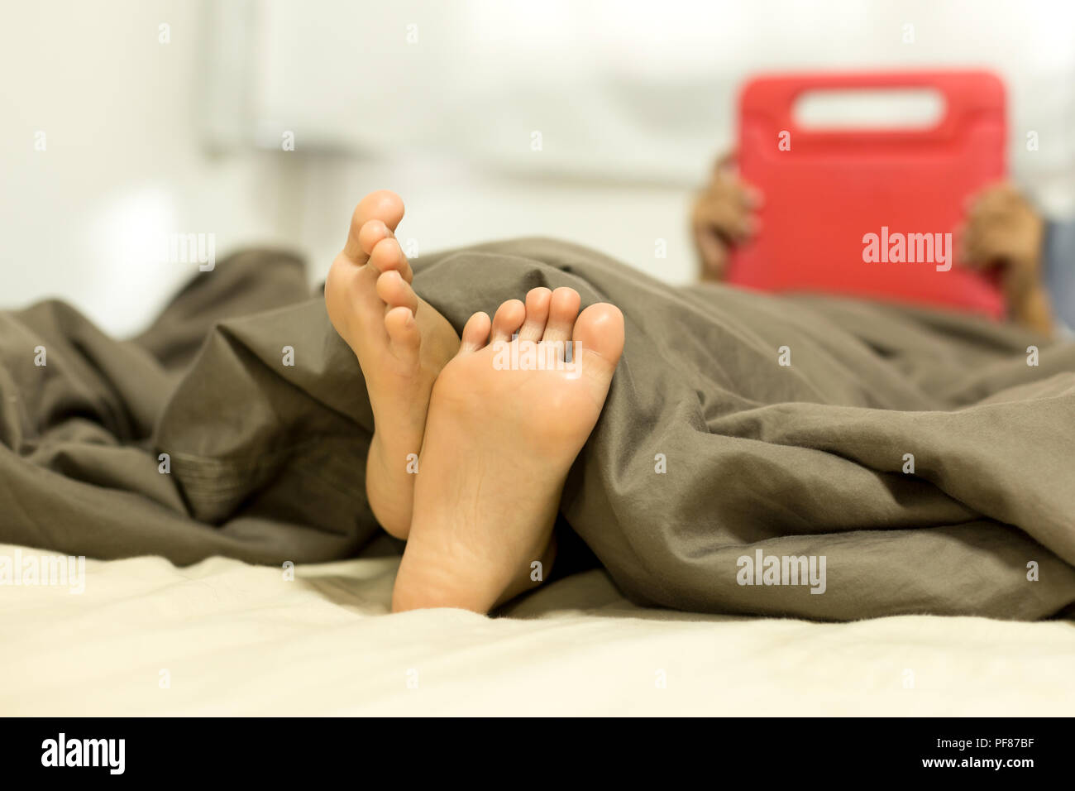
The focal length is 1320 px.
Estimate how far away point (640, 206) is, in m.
1.488
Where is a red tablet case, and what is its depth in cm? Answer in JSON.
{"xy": [867, 189], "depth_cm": 112.4}
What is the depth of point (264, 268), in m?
0.939
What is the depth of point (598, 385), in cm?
53.6
